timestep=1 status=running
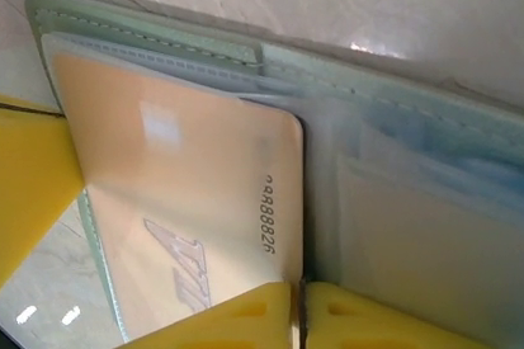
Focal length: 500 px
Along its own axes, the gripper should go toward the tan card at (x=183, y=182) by 2.1 centimeters left and 2.2 centimeters up.
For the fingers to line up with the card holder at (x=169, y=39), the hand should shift 2.1 centimeters left.
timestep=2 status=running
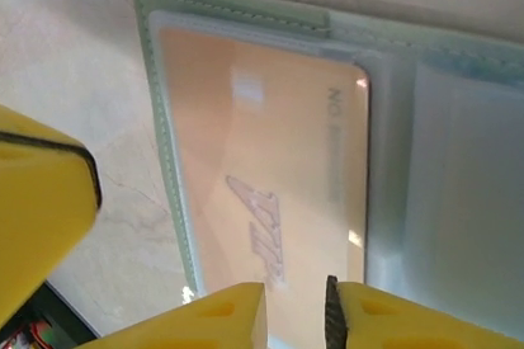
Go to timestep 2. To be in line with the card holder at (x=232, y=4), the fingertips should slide 1.4 centimeters left.
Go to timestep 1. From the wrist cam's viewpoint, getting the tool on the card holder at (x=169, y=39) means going up.
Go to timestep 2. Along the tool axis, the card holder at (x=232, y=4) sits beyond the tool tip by 3.9 centimeters.
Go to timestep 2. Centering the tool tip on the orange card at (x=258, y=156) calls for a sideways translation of 0.9 centimeters left.
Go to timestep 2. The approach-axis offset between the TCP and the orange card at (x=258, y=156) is 3.2 centimeters.
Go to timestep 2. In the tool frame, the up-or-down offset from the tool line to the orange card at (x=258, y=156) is 1.4 centimeters up.
